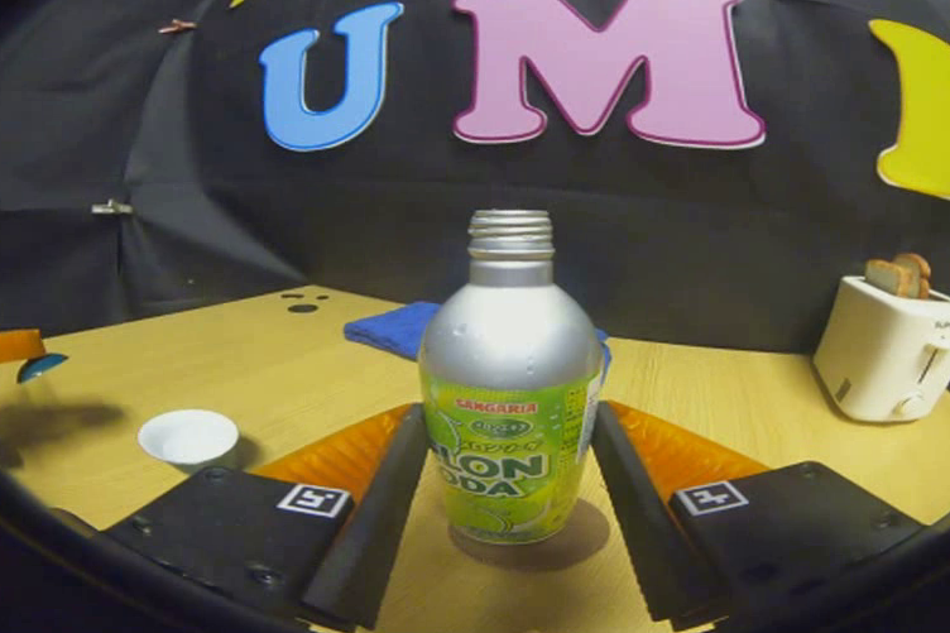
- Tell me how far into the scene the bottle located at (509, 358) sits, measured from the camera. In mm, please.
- About 112 mm
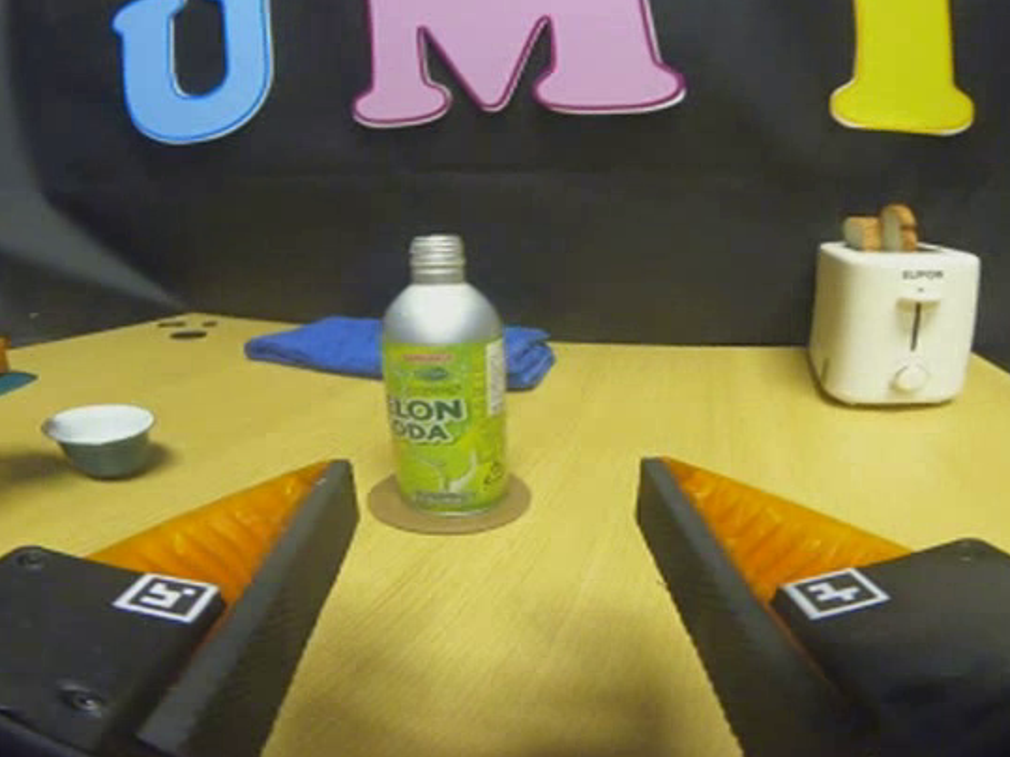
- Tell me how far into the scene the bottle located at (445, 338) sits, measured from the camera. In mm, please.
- About 311 mm
